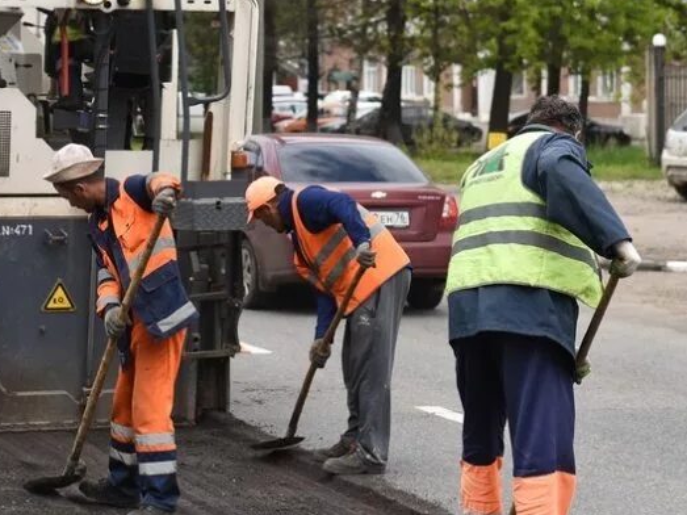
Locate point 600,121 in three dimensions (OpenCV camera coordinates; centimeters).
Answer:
(755, -399, 6084)

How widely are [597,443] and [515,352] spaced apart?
3.90m

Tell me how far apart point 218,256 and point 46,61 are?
4.39 ft

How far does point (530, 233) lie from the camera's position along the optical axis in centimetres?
678

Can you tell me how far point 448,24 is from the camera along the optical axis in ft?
139

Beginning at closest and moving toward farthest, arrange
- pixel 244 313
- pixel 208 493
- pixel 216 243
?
pixel 208 493 → pixel 216 243 → pixel 244 313

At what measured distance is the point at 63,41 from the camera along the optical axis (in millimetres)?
10338

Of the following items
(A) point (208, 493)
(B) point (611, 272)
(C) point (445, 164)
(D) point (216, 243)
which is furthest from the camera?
(C) point (445, 164)

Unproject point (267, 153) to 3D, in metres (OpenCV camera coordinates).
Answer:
(-0.62, -0.85, 16.70)

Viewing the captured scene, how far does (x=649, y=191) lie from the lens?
1296 inches

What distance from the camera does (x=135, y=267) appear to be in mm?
8262

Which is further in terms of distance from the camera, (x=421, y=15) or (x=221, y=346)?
(x=421, y=15)

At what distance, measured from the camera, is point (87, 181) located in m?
8.55

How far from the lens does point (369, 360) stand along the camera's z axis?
9.66m

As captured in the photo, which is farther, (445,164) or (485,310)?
(445,164)

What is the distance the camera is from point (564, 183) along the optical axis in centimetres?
665

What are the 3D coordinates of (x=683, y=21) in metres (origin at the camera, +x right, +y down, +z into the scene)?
(7.75, -5.38, 47.28)

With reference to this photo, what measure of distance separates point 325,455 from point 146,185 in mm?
2020

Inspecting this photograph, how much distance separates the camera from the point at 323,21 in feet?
142

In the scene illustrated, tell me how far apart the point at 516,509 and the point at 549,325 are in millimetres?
635

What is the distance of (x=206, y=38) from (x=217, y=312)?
4.64ft

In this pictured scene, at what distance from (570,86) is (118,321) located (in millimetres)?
62679

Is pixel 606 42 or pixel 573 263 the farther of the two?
pixel 606 42
